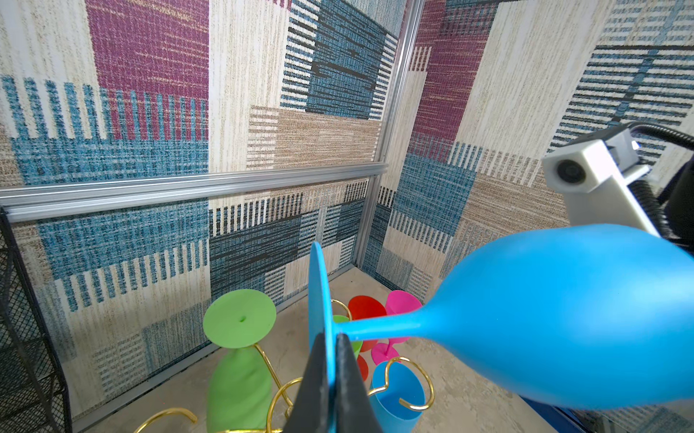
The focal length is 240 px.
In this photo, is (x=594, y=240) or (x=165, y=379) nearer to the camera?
(x=594, y=240)

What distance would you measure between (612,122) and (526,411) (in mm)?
611

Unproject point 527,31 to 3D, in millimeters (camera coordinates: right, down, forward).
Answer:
(437, -373, 544)

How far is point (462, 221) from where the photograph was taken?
71.0cm

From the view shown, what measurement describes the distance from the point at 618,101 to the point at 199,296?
3.058 feet

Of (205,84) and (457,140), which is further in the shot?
(457,140)

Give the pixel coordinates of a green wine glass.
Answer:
(236, 390)

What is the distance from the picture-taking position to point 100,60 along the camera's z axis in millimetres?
295

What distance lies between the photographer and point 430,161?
29.20 inches

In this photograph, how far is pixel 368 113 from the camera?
0.73 m

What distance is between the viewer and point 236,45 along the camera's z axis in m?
0.40

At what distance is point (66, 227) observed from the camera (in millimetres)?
335

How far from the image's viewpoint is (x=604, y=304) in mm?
88

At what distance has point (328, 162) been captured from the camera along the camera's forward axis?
677mm

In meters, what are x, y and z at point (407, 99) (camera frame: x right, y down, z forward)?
(0.231, -0.323, 0.759)

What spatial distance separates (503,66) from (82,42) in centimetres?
77.5

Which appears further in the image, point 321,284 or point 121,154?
point 121,154

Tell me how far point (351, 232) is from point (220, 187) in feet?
1.88
